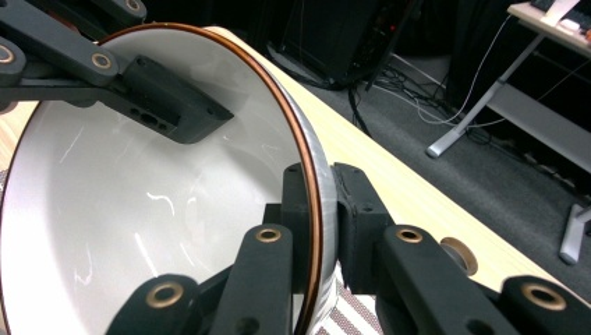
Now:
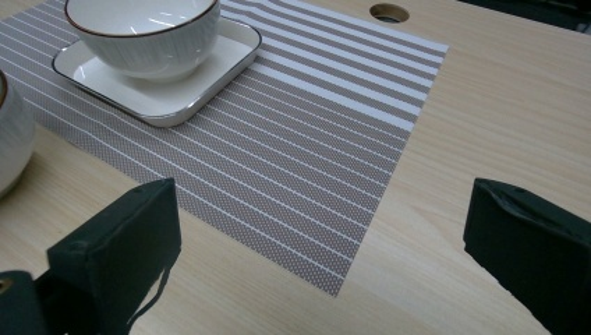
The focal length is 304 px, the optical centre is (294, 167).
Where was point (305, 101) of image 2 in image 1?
out of view
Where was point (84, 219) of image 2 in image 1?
out of view
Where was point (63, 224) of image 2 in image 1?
out of view
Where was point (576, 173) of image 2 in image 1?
out of view
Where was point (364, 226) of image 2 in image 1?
out of view
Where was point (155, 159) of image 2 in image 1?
out of view
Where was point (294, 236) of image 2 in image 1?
out of view
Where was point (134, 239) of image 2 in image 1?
on the gripper
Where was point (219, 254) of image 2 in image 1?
out of view
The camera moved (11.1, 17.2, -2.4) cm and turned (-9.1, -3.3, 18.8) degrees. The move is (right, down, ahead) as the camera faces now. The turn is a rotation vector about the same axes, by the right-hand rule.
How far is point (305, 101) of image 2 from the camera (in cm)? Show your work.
Match in image 1: out of view, so can't triangulate
Depth ≈ 27.5 cm
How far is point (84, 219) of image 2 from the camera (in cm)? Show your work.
Match in image 1: out of view, so can't triangulate
Depth ≈ 19.9 cm
